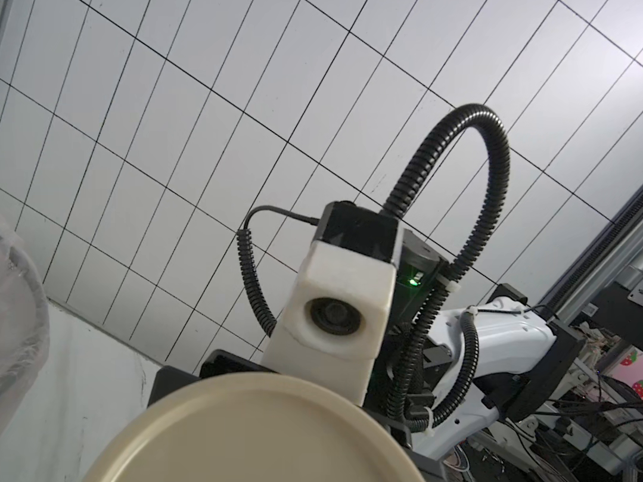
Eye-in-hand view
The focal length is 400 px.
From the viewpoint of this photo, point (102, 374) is 0.568m away.
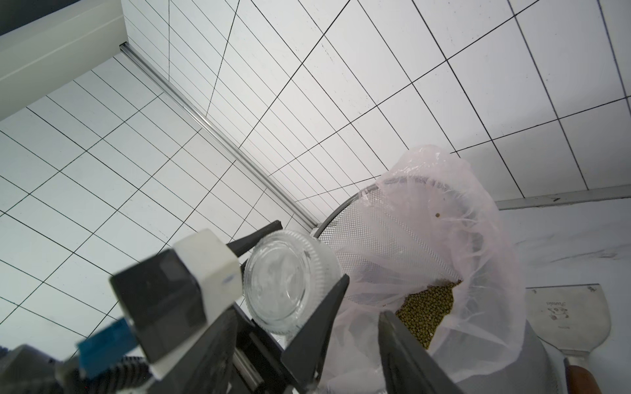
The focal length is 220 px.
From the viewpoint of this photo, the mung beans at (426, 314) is 0.360m away.
